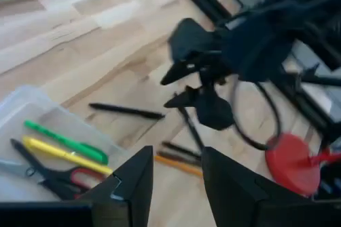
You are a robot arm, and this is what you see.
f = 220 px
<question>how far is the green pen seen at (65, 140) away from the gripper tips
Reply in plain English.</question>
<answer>Measured at the fingertips, my distance to the green pen seen at (65, 140) is 276 millimeters.</answer>
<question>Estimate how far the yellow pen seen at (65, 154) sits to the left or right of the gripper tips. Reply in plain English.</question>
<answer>The side offset from the fingertips to the yellow pen seen at (65, 154) works out to 151 millimeters left.</answer>
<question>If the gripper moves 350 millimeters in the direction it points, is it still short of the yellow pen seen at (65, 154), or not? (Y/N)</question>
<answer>N.</answer>
